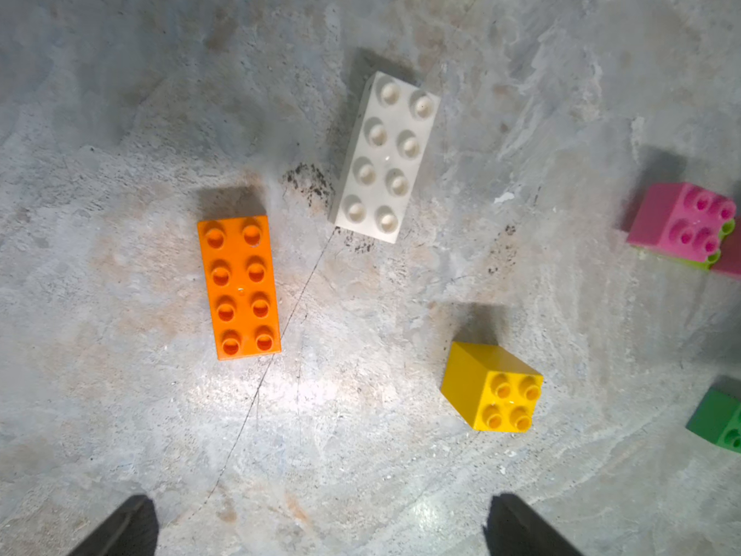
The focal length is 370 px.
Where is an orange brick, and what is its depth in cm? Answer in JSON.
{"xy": [235, 240], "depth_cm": 16.9}
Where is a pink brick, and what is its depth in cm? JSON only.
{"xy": [684, 213], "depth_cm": 19.1}
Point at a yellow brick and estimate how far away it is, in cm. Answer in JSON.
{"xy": [490, 386], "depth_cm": 18.8}
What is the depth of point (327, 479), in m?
0.23
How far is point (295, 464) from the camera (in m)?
0.23
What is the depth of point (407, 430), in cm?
23.4
